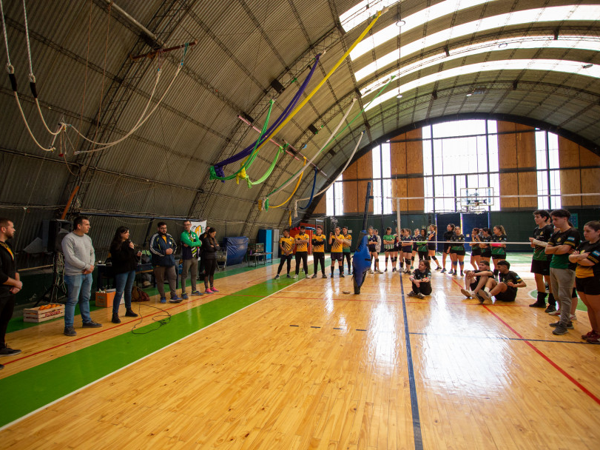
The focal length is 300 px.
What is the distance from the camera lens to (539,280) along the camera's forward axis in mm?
5581

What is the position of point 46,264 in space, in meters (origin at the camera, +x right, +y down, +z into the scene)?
(-6.50, 1.01, 7.72)

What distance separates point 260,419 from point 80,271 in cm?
348

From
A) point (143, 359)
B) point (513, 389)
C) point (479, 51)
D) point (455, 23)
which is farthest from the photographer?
point (479, 51)

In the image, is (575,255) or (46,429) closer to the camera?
(46,429)

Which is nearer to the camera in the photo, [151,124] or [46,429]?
[46,429]

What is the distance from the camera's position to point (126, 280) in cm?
505

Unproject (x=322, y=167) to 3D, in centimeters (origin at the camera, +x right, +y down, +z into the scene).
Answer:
(150, -389, 2063)

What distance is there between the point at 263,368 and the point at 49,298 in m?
6.18

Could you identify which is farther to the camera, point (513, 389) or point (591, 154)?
point (591, 154)

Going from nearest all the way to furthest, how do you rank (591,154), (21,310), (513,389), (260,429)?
1. (260,429)
2. (513,389)
3. (21,310)
4. (591,154)

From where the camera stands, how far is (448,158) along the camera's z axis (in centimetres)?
2074

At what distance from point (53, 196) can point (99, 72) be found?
340 cm

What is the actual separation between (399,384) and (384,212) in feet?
64.9

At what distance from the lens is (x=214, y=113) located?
35.5 ft

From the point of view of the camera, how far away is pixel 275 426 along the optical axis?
7.20 ft

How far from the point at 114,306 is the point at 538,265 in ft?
23.9

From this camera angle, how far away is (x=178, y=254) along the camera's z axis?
1173 centimetres

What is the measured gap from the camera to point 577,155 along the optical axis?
19245 mm

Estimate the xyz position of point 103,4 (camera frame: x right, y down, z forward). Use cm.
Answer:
(-420, -471, 644)

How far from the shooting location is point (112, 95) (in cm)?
780

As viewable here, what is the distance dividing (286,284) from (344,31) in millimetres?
8865

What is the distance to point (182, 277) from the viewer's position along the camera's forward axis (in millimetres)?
6670
